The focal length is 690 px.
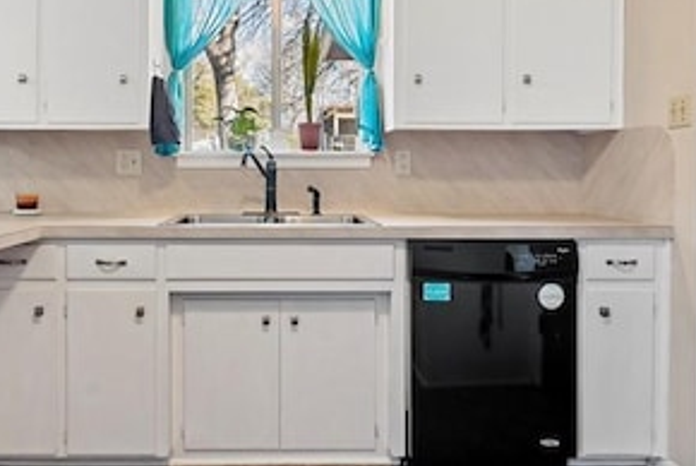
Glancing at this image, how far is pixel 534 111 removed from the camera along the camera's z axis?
3.03 meters

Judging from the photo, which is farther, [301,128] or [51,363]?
[301,128]

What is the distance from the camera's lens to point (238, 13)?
3.25 m

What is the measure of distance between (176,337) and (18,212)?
1.03 metres

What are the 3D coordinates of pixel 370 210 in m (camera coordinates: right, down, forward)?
(0.10, -0.12, 3.30)

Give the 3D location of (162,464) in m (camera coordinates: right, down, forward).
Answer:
(-0.72, 0.88, 2.67)

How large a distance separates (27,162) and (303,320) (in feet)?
5.09

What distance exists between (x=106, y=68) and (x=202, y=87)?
0.53m

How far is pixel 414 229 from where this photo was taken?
2.60 metres

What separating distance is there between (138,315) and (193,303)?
210mm

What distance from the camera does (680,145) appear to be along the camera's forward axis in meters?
2.66

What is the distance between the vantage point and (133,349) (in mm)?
2580

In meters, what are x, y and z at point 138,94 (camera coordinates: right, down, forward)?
(-0.91, -0.60, 2.86)

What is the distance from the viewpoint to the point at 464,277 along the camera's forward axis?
8.67 feet

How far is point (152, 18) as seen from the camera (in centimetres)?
302

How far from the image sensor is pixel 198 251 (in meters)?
2.58

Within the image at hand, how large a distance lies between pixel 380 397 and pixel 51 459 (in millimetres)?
1271

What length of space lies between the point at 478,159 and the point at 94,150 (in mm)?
1809

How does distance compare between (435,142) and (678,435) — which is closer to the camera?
(678,435)

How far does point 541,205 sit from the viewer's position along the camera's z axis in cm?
337

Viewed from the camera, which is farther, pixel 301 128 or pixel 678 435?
pixel 301 128
